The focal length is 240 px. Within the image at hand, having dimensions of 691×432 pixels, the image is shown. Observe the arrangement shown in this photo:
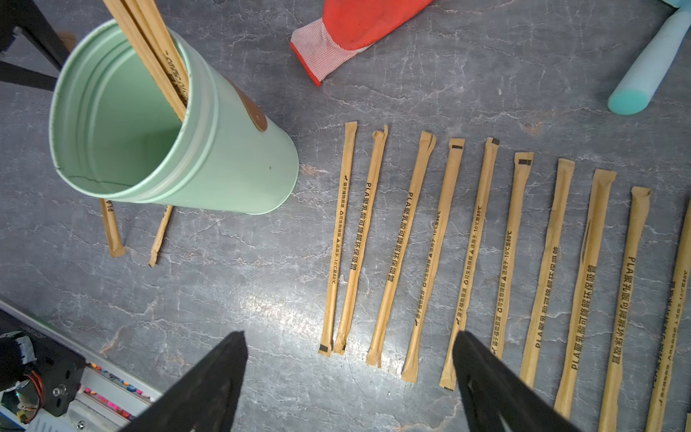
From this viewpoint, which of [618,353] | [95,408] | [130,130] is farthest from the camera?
[95,408]

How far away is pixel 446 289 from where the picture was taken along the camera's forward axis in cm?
24.6

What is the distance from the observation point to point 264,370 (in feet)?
0.897

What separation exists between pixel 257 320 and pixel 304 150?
19.1 cm

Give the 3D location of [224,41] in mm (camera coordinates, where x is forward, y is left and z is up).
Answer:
(316, 161, 205)

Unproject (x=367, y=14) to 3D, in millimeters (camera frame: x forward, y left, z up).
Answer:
(272, -24, 204)

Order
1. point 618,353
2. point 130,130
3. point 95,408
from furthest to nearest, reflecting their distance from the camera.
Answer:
point 95,408 > point 618,353 > point 130,130

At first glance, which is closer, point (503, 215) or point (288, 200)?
point (503, 215)

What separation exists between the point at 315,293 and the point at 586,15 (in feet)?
1.265

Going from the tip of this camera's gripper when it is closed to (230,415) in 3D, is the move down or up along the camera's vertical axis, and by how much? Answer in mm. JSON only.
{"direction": "down", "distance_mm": 20}

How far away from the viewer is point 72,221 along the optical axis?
337mm

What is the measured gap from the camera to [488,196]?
24.6 centimetres

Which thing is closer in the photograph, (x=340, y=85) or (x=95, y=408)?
(x=340, y=85)

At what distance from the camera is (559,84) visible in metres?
0.242

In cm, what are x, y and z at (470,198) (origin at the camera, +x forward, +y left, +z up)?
(24.9, -12.6, 1.1)

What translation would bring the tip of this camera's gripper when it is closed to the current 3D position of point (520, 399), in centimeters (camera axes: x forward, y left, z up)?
(-3.1, -4.6, 0.3)

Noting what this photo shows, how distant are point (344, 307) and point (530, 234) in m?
0.198

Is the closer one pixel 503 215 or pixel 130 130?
pixel 130 130

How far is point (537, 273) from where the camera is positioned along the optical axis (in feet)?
0.767

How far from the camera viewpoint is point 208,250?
0.975 ft

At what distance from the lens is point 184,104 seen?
0.156m

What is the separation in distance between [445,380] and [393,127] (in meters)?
0.248

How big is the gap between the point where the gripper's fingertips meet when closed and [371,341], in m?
0.180

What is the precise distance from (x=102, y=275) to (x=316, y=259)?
0.975 feet

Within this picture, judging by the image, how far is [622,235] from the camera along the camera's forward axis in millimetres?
224

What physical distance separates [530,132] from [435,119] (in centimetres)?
9.2

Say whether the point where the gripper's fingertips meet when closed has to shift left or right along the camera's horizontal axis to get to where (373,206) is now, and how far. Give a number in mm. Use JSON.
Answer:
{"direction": "right", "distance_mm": 28}
